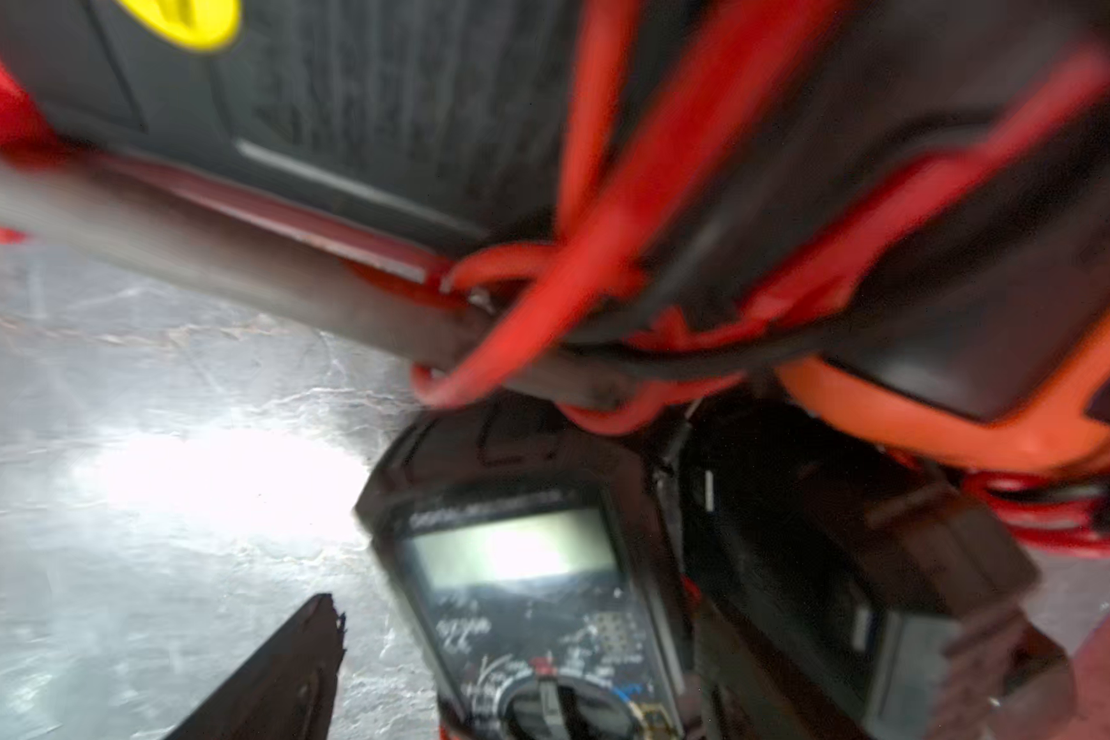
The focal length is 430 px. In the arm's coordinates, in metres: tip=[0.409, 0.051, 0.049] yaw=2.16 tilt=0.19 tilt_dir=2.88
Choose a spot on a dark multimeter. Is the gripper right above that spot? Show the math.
Dark multimeter: at (510, 517)
Spot straight below the gripper: (512, 620)
Error right in the image ≈ -0.001 m
Error up in the image ≈ 0.025 m
Image right, in the arm's axes = (cos(yaw), sin(yaw)) = (cos(2.16), sin(2.16)) = (-0.556, 0.831)
Image up, in the arm's axes = (-sin(yaw), cos(yaw)) = (-0.831, -0.556)
Move = error right × image right + error up × image up = -0.001 × (-0.556, 0.831) + 0.025 × (-0.831, -0.556) = (-0.020, -0.015) m
Target = tip + move = (0.409, 0.051) + (-0.020, -0.015) = (0.389, 0.036) m
Length of the move = √((-0.020)² + (-0.015)²) = 0.025 m
Lined up (within 0.02 m)? 0.025 ≥ 0.02, so no
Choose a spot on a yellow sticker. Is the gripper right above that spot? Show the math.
Yellow sticker: at (199, 25)
Spot straight below the gripper: (512, 620)
Error right in the image ≈ -0.033 m
Error up in the image ≈ 0.094 m
Image right, in the arm's axes = (cos(yaw), sin(yaw)) = (cos(2.16), sin(2.16)) = (-0.556, 0.831)
Image up, in the arm's axes = (-sin(yaw), cos(yaw)) = (-0.831, -0.556)
Move = error right × image right + error up × image up = -0.033 × (-0.556, 0.831) + 0.094 × (-0.831, -0.556) = (-0.060, -0.080) m
Target = tip + move = (0.409, 0.051) + (-0.060, -0.080) = (0.349, -0.029) m
Length of the move = √((-0.060)² + (-0.080)²) = 0.100 m
Lined up (within 0.02 m)? 0.100 ≥ 0.02, so no
